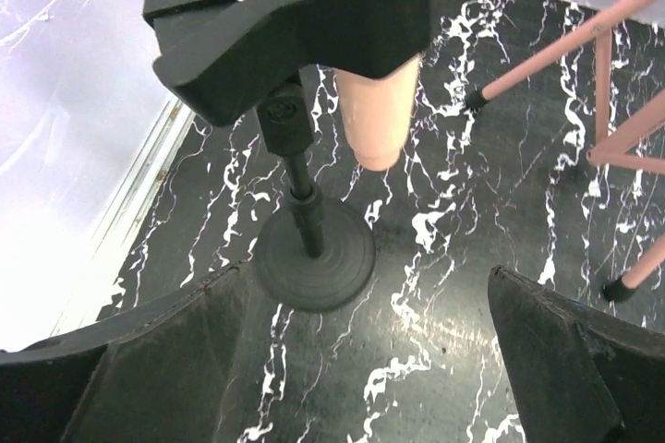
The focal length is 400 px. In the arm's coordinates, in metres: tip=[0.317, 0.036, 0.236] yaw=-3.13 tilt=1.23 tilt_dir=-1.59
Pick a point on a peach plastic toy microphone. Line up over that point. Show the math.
Peach plastic toy microphone: at (374, 101)
Going straight down, the gripper lands at: (350, 331)
Error right in the image ≈ 0.001 m
Error up in the image ≈ 0.062 m
Image right, in the arm's axes = (cos(yaw), sin(yaw)) = (cos(-3.13), sin(-3.13)) = (-1.000, -0.012)
Image up, in the arm's axes = (-sin(yaw), cos(yaw)) = (0.012, -1.000)
Move = error right × image right + error up × image up = 0.001 × (-1.000, -0.012) + 0.062 × (0.012, -1.000) = (0.000, -0.062) m
Target = tip + move = (0.317, 0.036) + (0.000, -0.062) = (0.317, -0.026) m
Distance to move = √(0.000² + (-0.062)²) = 0.062 m
Lined up before the move (within 0.02 m)? 0.062 ≥ 0.02, so no
